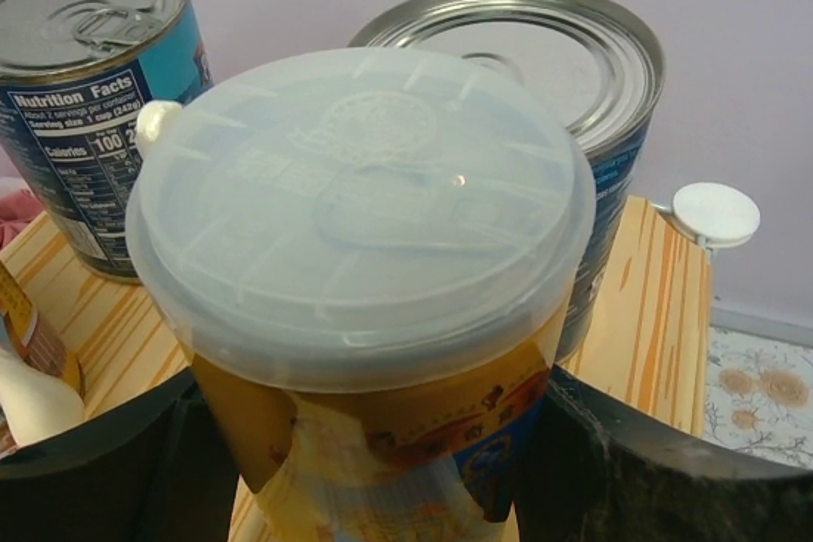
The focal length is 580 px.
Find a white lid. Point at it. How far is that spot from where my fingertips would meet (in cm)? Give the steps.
Where the fingertips would meet: pixel (375, 347), depth ≈ 14.9 cm
White lid: pixel (354, 217), depth ≈ 7.1 cm
Ahead = object depth − fingertip depth = 7.1 − 14.9 = -7.8 cm
Right of the fingertips ≈ -0.2 cm
Down from the fingertips ≈ -2.6 cm
Total distance = √(ahead² + right² + down²) = √((-7.8)² + (-0.2)² + (-2.6)²) = 8.2 cm
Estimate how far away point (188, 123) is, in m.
0.09
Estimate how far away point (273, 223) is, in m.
0.07
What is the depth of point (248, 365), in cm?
6.5
